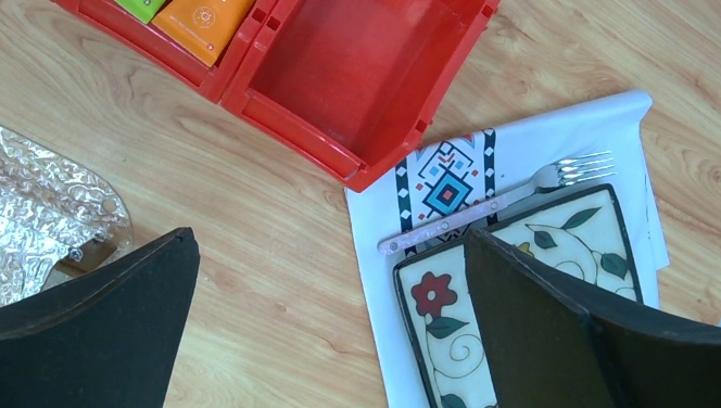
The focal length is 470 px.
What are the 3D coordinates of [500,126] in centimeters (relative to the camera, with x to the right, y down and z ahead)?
(11.4, -6.4, 38.9)

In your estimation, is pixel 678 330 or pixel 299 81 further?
pixel 299 81

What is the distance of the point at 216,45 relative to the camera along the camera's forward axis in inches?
11.65

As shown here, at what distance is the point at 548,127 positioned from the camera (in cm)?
40.0

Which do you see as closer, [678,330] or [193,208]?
[678,330]

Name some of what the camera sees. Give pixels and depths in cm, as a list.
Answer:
- fork [497,203]: 40.1 cm
- flowered plate [458,349]: 40.4 cm

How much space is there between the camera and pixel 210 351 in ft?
1.19

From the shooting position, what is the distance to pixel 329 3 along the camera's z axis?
352 millimetres

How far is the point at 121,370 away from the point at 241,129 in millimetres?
273

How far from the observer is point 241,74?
287mm

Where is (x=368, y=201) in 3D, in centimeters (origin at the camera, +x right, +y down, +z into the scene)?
(0.6, -0.2, 37.4)

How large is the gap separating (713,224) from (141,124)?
0.53 metres

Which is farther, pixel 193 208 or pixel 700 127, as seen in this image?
pixel 700 127

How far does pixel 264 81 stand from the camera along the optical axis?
0.34m

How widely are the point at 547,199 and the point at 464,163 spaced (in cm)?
8.6

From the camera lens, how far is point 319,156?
33.3 centimetres

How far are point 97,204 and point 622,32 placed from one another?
18.34 inches

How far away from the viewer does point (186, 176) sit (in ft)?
1.12
